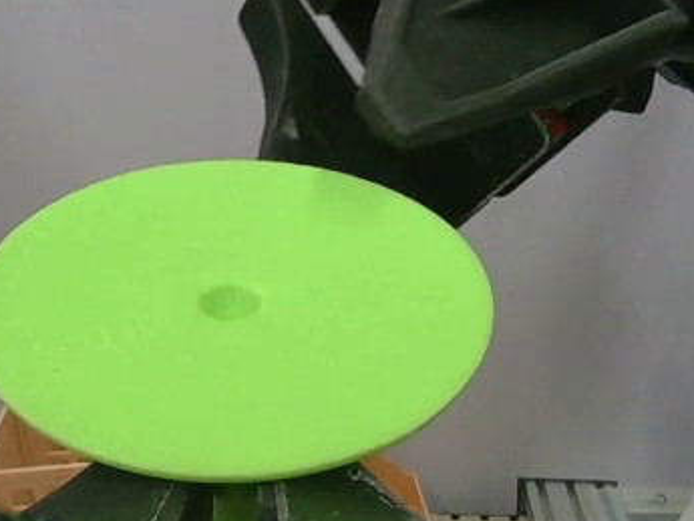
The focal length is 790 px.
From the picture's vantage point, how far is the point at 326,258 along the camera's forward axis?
120mm

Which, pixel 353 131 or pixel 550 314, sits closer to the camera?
pixel 353 131

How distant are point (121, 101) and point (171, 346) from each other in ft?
2.093

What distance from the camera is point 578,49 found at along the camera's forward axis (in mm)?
172

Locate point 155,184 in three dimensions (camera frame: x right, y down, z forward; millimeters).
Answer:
(-33, -13, 133)

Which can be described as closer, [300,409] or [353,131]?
[300,409]

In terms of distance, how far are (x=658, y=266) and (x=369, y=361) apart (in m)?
0.695

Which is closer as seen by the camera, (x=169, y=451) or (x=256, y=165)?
(x=169, y=451)

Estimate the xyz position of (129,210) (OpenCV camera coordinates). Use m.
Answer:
(-0.036, -0.008, 0.126)

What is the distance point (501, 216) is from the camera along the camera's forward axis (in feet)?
2.363

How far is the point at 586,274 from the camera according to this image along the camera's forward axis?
0.743 meters

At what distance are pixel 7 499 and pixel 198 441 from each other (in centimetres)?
43.4

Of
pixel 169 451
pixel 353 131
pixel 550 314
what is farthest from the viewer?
pixel 550 314

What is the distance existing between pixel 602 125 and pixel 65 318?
2.118ft

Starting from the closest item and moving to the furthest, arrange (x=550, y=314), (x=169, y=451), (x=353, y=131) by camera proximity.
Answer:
(x=169, y=451), (x=353, y=131), (x=550, y=314)

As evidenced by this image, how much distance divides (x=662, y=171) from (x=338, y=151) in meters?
0.562

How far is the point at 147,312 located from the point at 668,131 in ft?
2.177

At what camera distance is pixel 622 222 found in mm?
721

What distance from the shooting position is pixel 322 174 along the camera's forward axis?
0.139m

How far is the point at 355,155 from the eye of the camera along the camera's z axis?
0.217 meters

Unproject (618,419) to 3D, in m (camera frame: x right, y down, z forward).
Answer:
(0.271, 0.159, 0.808)

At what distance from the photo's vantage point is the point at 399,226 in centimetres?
12.8

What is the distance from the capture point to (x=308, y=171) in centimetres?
14.0
